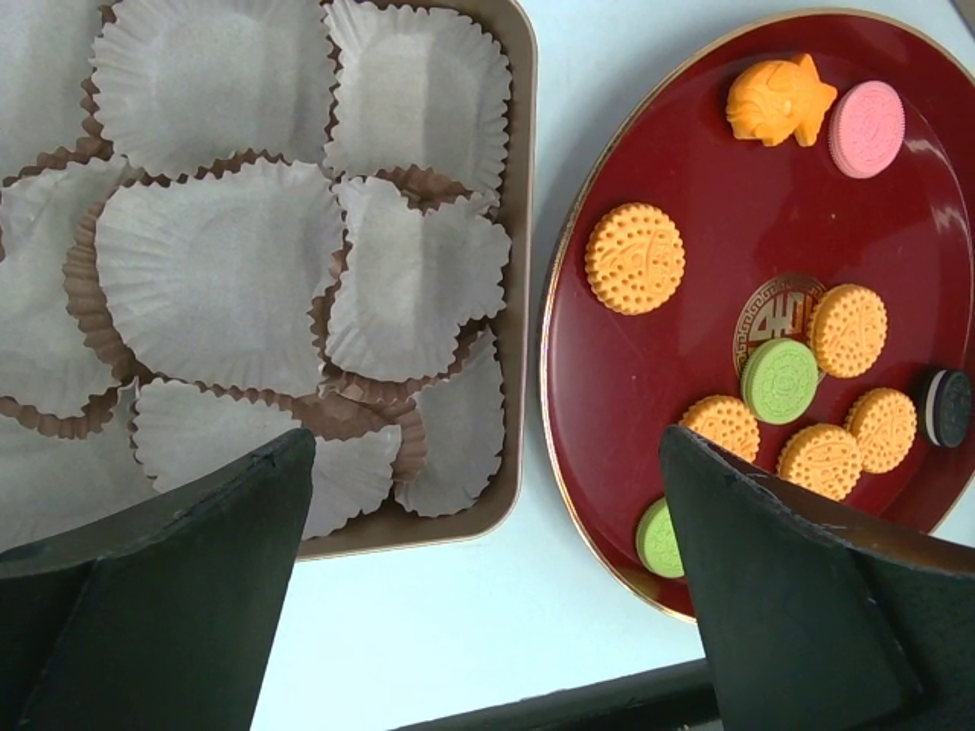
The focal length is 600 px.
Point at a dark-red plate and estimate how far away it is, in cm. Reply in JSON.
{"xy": [648, 389], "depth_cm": 28.7}
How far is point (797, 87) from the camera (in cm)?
26.4
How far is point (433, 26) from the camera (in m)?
0.21
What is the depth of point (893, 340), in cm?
33.4
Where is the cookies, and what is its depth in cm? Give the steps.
Location: (636, 259)
Edge pixels: (635, 203), (635, 316)
Apparent span = 316 - 203 = 113 px
Real span ≈ 4.9 cm
Depth = focal length * real span / apparent span = 600 * 4.9 / 113 = 26.0 cm
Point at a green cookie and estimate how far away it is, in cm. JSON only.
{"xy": [780, 383], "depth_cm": 30.2}
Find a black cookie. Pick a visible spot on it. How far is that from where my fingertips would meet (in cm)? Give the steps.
Where the fingertips would meet: pixel (485, 440), depth ≈ 14.9 cm
Black cookie: pixel (948, 405), depth ≈ 33.2 cm
Forward = object depth - fingertip depth = 33.2 - 14.9 = 18.3 cm
Right of the fingertips ≈ 25.9 cm
Down from the fingertips ≈ 0.3 cm
Total distance = sqrt(forward^2 + right^2 + down^2) = sqrt(18.3^2 + 25.9^2 + 0.3^2) = 31.7 cm
